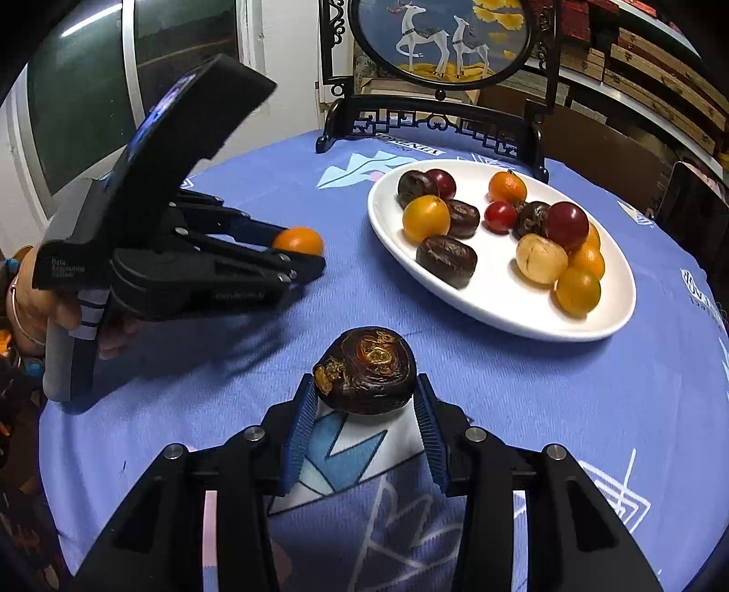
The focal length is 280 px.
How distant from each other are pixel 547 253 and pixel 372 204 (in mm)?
137

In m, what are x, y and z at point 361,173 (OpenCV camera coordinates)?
(-0.006, -0.175, 0.331)

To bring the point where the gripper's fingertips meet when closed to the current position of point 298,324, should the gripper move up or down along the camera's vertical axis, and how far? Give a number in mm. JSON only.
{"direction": "up", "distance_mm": 27}

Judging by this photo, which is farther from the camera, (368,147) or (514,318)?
(368,147)

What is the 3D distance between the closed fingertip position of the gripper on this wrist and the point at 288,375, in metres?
0.05

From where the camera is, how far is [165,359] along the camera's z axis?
6.08 inches

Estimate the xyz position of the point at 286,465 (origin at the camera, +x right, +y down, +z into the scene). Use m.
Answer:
(-0.022, 0.043, 0.067)

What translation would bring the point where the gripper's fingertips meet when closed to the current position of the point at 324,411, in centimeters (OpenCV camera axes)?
(-2.3, 1.7, 1.1)

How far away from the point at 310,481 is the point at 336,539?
3.2 cm

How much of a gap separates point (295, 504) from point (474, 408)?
0.343 feet

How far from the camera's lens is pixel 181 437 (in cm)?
12.1

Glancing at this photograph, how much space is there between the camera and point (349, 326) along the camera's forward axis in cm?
17.6

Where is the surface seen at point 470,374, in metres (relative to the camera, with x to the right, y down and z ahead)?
(0.061, 0.037, 0.153)

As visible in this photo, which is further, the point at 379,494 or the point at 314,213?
the point at 314,213

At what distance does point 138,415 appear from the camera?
0.409ft

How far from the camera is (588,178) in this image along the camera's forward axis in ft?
2.40

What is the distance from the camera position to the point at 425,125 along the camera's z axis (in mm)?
410

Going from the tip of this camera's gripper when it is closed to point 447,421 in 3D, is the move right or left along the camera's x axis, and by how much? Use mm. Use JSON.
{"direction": "right", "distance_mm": 25}

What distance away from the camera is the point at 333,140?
0.43m

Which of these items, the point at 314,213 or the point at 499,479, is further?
the point at 314,213

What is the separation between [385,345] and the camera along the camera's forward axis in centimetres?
12.1

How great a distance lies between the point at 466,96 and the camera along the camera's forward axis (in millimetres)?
871

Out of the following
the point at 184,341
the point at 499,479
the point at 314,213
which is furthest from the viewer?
the point at 314,213

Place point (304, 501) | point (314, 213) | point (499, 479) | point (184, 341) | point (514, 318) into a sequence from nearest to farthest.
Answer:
1. point (499, 479)
2. point (304, 501)
3. point (514, 318)
4. point (184, 341)
5. point (314, 213)

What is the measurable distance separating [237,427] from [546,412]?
174 millimetres

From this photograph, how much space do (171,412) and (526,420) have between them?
207mm

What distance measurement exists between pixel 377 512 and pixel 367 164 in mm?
385
